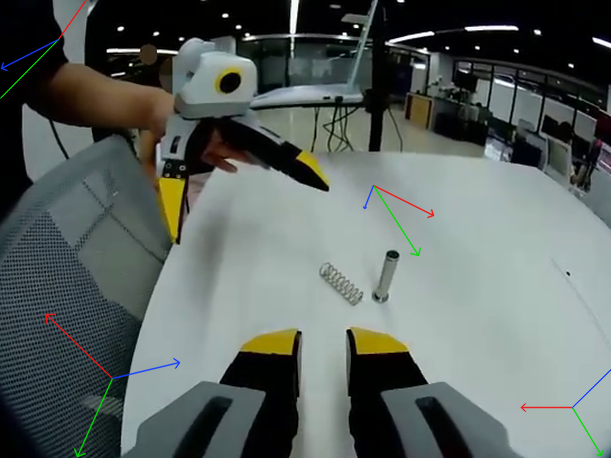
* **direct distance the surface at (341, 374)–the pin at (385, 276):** 0.091 m
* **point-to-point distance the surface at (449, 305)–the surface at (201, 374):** 0.238 m
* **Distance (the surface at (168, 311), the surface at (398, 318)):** 0.223 m
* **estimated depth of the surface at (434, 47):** 3.949 m
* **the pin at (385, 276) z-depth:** 0.193 m
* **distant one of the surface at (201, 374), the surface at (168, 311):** The surface at (168, 311)
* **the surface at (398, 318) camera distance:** 0.195 m
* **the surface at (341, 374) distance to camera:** 0.157 m
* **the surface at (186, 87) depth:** 0.166 m
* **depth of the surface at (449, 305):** 0.200 m
